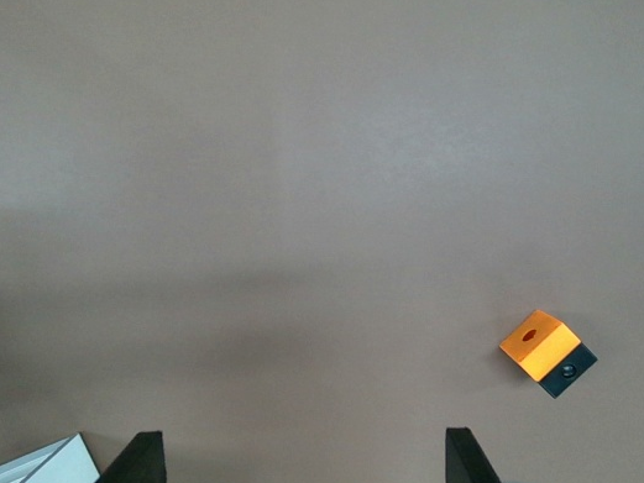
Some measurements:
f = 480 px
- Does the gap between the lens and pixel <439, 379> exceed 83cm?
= nope
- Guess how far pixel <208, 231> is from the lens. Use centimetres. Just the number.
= 62.6
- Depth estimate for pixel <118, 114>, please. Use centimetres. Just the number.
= 61.7
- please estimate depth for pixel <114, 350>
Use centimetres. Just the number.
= 64.4
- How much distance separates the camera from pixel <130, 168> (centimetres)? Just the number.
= 62.2
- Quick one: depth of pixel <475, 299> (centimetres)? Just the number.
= 62.0
